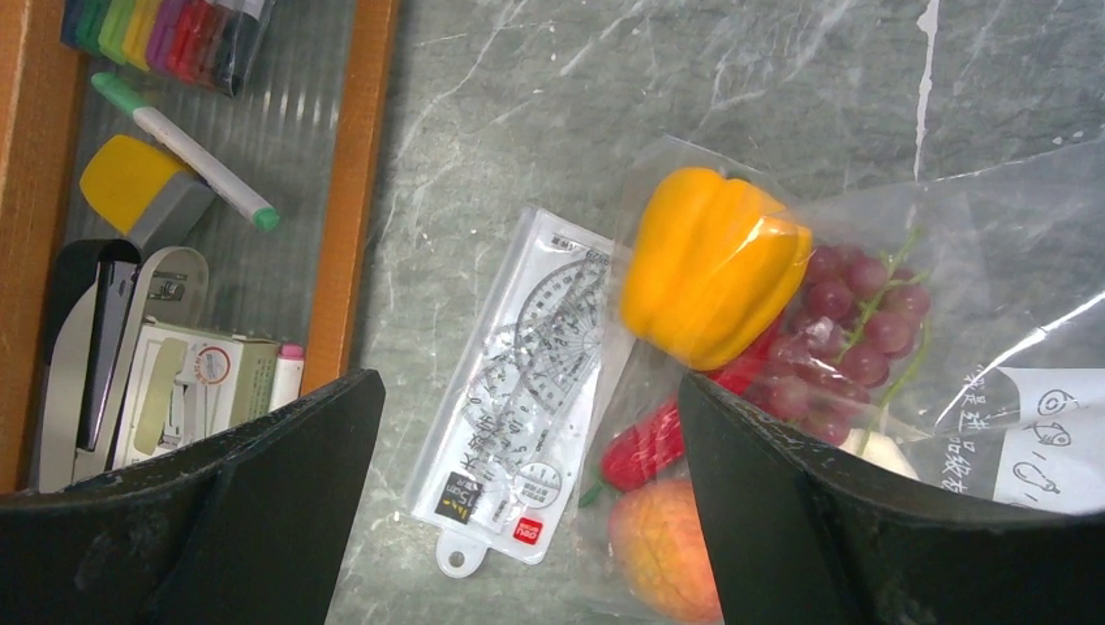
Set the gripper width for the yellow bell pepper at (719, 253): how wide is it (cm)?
7.1 cm.
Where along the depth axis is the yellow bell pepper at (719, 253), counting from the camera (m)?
0.227 m.
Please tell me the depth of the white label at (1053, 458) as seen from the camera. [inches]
7.8 in.
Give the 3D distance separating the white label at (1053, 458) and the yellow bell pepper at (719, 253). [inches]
5.4 in.
